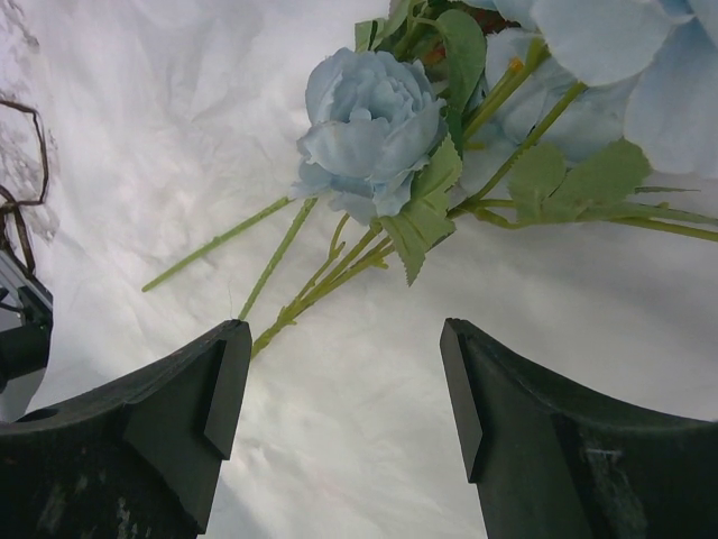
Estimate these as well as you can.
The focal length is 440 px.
Locate a pale blue rose and estimate the distance from the camera (inches). x=365, y=124, 5.1 in
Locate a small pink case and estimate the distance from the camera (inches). I can't answer that: there isn't a small pink case in the photo.
